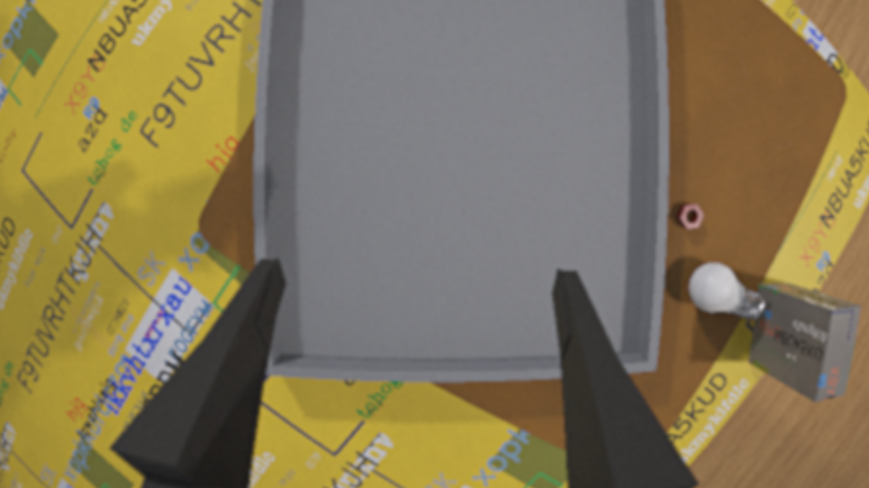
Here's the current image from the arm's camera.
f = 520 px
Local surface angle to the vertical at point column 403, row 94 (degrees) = 90
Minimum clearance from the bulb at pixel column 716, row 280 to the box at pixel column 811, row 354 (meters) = 0.008
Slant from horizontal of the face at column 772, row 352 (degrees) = 90
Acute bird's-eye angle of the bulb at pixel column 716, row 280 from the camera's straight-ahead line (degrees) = 64
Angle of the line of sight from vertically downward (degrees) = 8
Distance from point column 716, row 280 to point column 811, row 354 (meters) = 0.070
